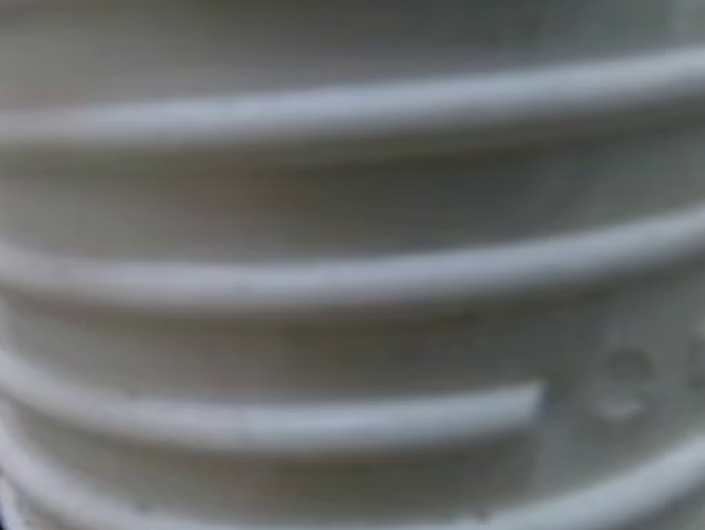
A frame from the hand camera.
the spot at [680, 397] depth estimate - 60 millimetres
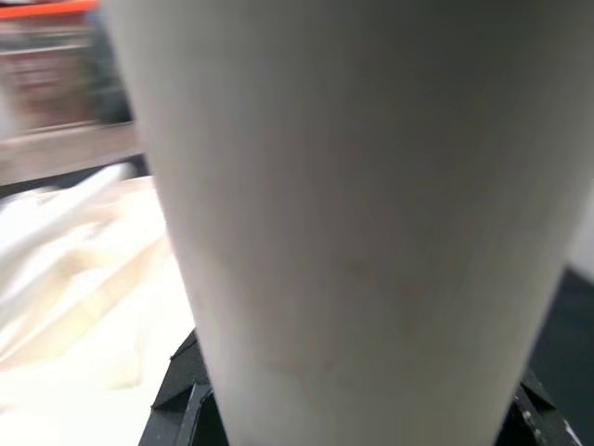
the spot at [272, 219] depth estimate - 43 millimetres
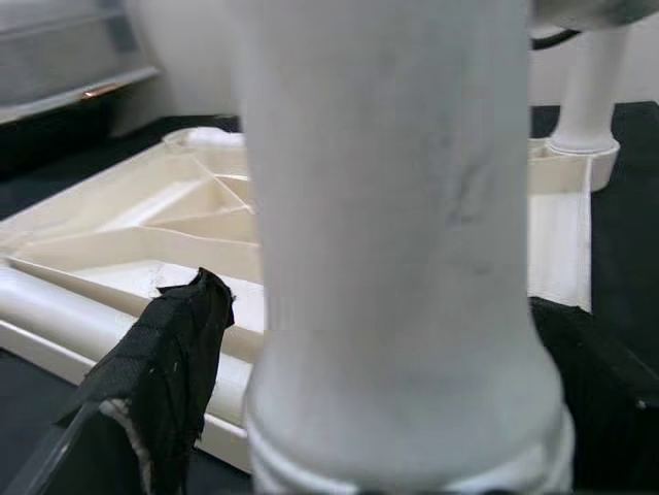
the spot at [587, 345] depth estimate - 70 millimetres
